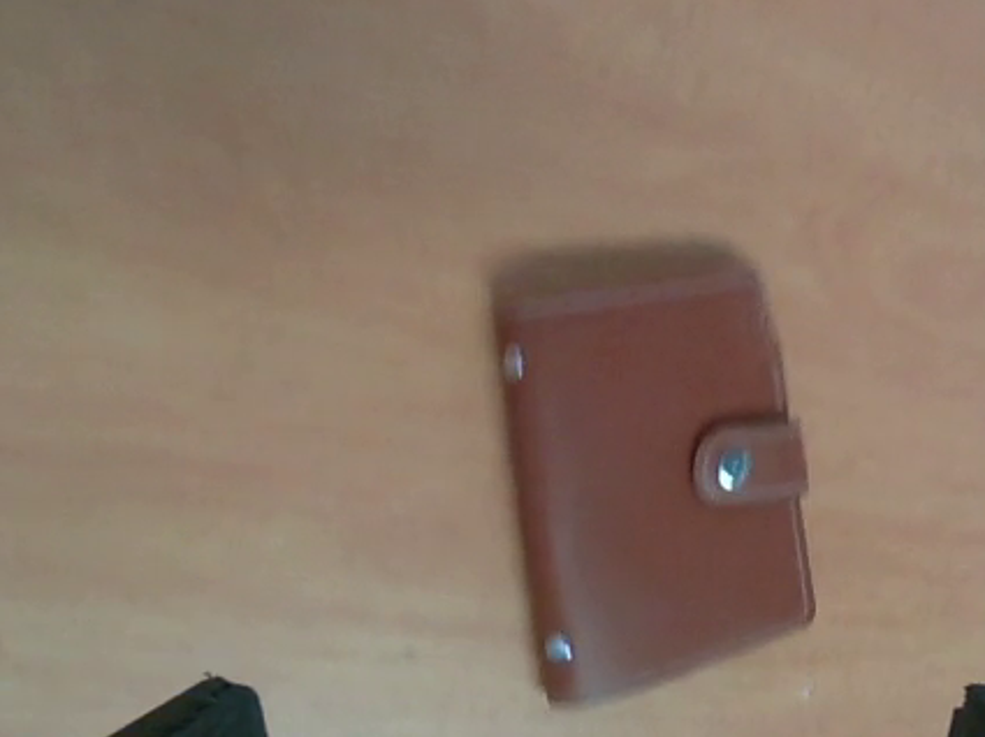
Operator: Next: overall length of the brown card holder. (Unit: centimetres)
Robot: 11.5cm
